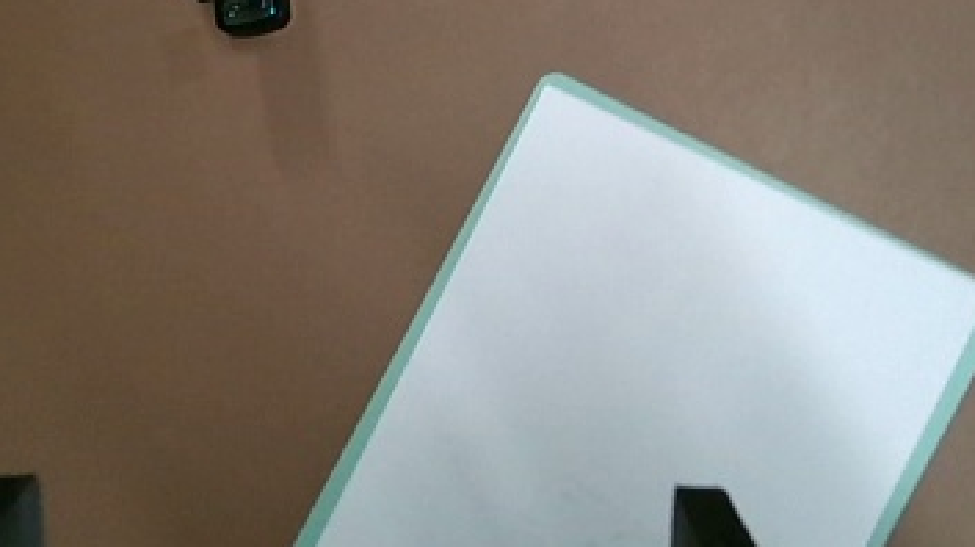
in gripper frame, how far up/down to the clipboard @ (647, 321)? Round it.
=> 7 cm down.
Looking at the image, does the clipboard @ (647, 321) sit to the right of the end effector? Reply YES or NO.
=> YES.
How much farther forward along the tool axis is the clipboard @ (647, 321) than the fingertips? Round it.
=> 31 cm.
